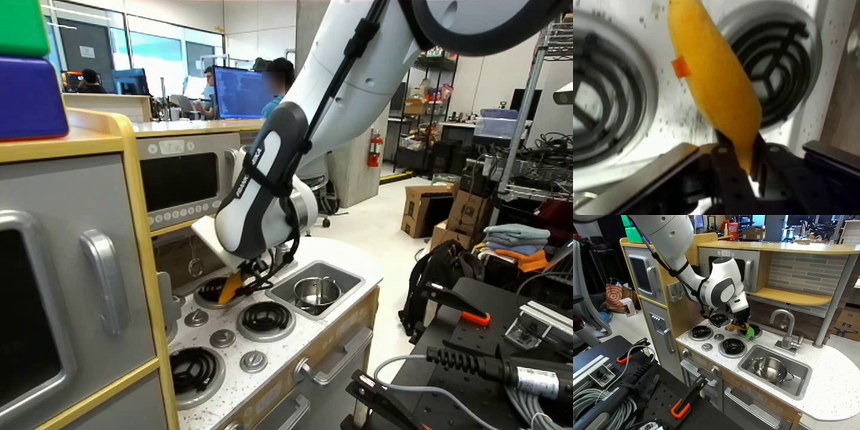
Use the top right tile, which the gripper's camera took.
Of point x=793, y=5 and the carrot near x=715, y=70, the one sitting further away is point x=793, y=5.
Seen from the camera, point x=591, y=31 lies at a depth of 0.177 m.
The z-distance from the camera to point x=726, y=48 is 0.144 m.
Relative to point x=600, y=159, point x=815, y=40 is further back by 0.051 m.
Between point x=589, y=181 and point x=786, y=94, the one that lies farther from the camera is point x=786, y=94.
